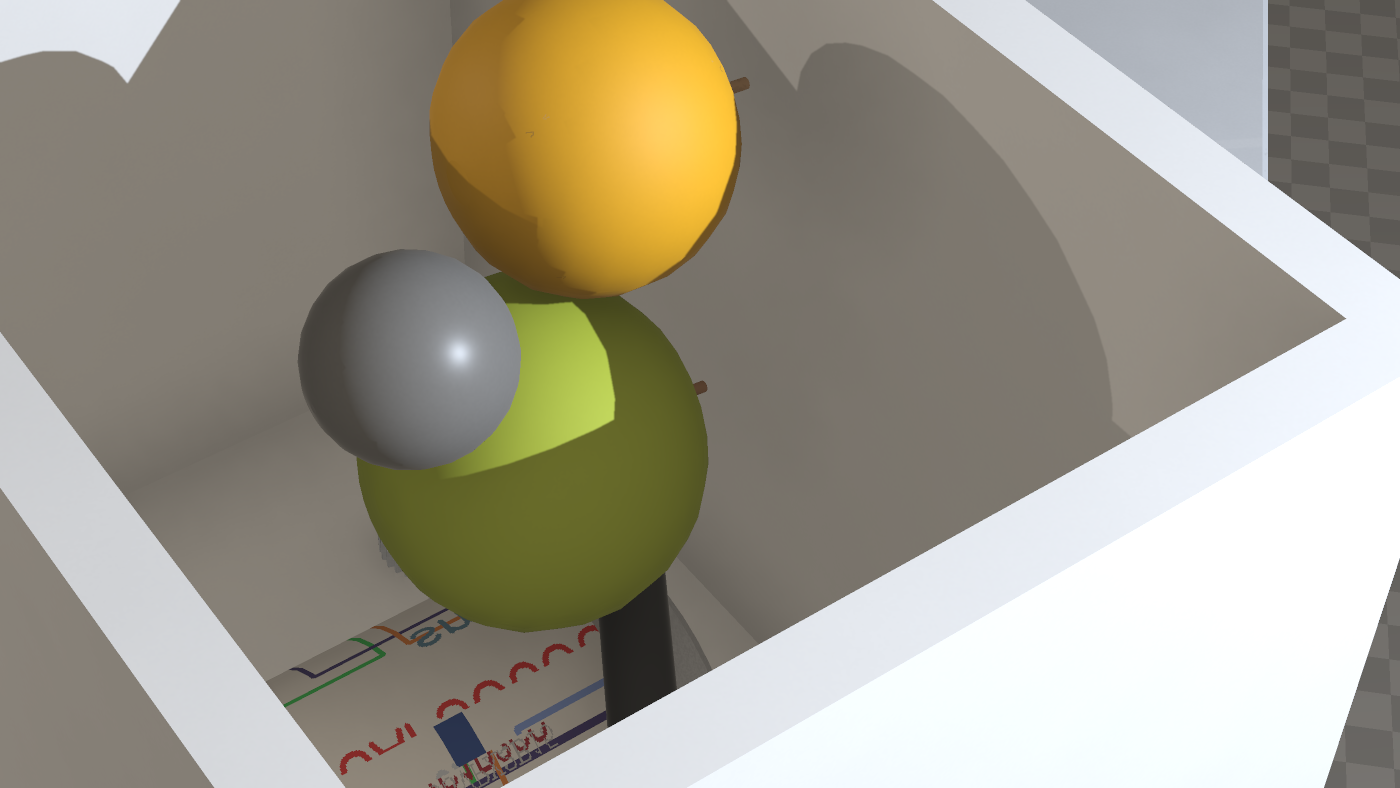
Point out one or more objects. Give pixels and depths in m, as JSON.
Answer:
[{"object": "ball", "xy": [409, 359], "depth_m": 0.433}]

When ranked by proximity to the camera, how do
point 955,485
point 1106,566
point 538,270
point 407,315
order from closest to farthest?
point 1106,566 → point 407,315 → point 538,270 → point 955,485

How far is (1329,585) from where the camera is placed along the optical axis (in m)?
0.41

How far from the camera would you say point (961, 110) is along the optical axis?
0.46m

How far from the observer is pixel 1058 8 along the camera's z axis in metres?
0.82

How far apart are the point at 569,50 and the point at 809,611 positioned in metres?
0.19

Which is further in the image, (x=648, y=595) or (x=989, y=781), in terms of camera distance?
(x=648, y=595)

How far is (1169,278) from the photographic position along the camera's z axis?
1.391 ft

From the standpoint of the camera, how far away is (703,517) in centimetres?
61.8

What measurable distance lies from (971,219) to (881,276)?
39mm

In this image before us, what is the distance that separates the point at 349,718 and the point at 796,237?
13.5 centimetres

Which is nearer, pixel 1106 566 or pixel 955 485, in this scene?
pixel 1106 566

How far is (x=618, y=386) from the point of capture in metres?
0.47

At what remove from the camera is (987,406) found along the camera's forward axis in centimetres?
48.8

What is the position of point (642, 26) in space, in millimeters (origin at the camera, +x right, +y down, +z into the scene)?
(-10, -67, 455)

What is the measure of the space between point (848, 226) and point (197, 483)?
22.9 centimetres

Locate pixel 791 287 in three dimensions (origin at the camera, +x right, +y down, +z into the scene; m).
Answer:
(0.019, -0.023, 0.534)

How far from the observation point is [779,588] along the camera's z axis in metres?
0.60
